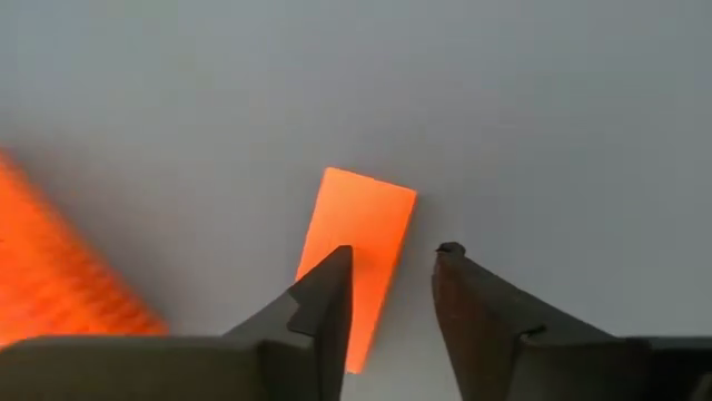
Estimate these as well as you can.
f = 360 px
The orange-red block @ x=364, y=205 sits 2 cm from the gripper's fingertips.
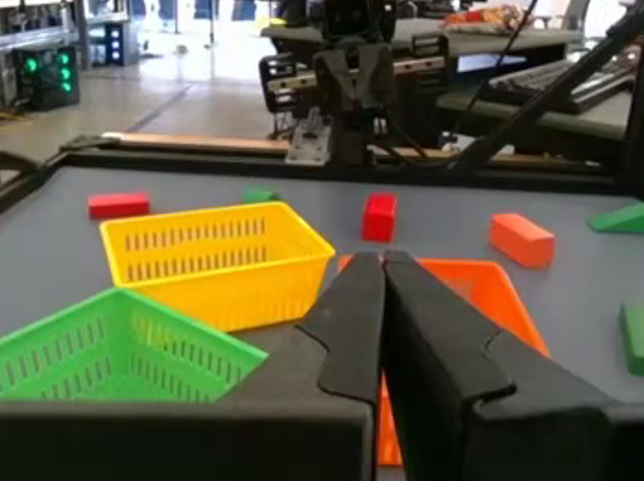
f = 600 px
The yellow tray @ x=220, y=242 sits 41 cm from the gripper's fingertips.
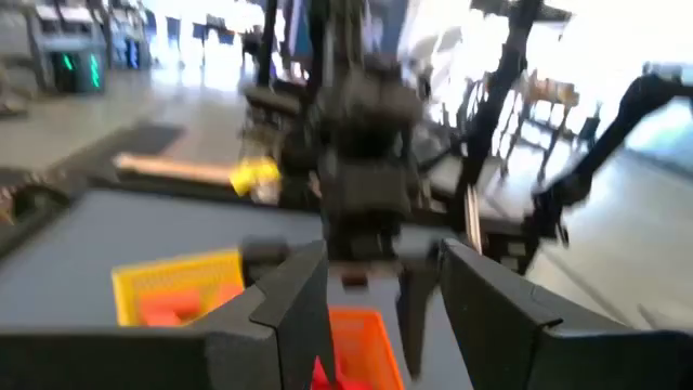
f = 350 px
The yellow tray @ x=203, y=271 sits 39 cm from the gripper's fingertips.
